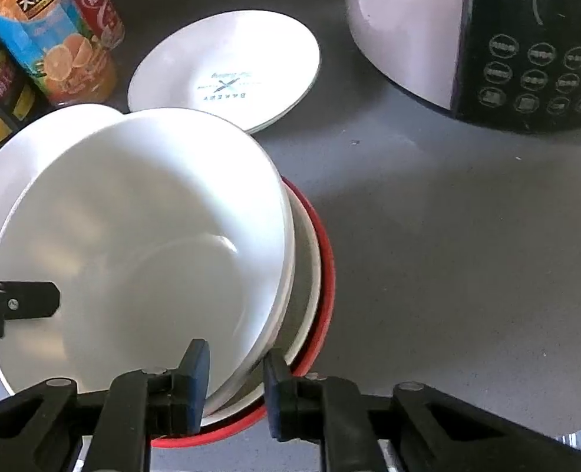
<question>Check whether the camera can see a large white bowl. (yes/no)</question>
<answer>Yes</answer>
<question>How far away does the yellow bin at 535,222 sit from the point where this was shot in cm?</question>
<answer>Yellow bin not found</answer>
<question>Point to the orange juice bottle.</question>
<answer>35,2</answer>
